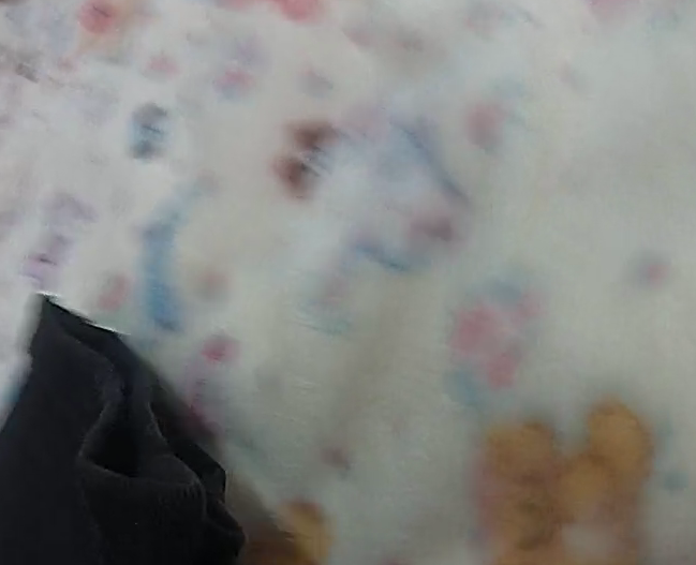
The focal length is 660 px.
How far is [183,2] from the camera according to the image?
0.825 feet

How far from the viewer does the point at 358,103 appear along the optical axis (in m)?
0.15

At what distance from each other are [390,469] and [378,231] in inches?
1.75

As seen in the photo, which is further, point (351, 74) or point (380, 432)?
point (351, 74)

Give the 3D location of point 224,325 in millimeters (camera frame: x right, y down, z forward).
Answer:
(-30, 10, 160)

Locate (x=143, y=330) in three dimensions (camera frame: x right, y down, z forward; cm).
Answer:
(-6.1, 1.4, 19.1)

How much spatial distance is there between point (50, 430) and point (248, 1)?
14.2 cm

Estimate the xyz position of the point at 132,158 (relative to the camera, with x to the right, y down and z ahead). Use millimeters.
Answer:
(-79, -49, 239)

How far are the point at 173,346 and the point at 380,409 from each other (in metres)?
0.08

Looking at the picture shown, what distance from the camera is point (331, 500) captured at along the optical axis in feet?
0.38

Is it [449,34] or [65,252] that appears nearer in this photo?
[449,34]

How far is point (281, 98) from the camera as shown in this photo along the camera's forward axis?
175 mm

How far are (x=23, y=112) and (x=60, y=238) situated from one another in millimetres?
156

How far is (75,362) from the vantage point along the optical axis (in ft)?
0.58

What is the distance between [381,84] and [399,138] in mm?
21

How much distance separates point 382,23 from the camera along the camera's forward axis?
15.3 cm

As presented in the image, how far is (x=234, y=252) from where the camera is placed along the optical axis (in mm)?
166

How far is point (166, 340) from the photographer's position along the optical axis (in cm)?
17.7

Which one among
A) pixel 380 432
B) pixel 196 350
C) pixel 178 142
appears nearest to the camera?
pixel 380 432

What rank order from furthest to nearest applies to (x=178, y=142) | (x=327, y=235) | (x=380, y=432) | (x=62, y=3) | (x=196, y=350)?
(x=62, y=3) > (x=178, y=142) > (x=196, y=350) > (x=327, y=235) > (x=380, y=432)

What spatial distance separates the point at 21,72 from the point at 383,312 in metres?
0.40

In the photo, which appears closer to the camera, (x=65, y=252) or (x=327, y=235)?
(x=327, y=235)

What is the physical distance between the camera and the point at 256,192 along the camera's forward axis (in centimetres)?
16.9
